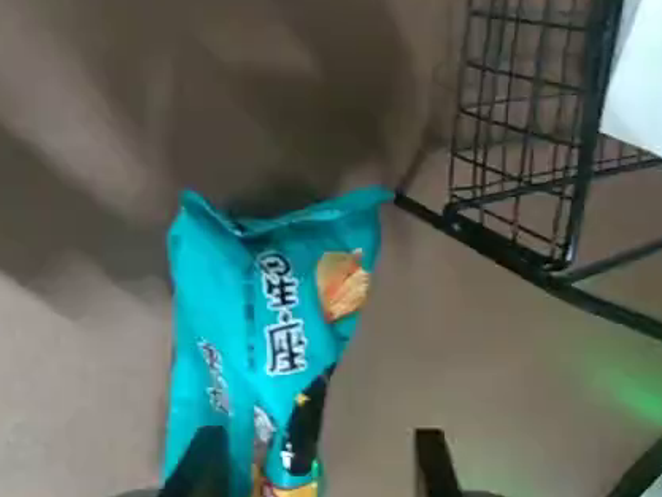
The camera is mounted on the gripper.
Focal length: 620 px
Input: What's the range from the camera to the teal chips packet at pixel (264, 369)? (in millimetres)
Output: 135 millimetres
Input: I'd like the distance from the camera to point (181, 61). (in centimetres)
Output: 14.3 centimetres
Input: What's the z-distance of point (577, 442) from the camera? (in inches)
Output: 13.2 inches
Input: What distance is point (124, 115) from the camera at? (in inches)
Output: 5.6 inches
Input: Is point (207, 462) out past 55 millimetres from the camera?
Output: Yes
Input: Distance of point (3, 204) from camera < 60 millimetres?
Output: No
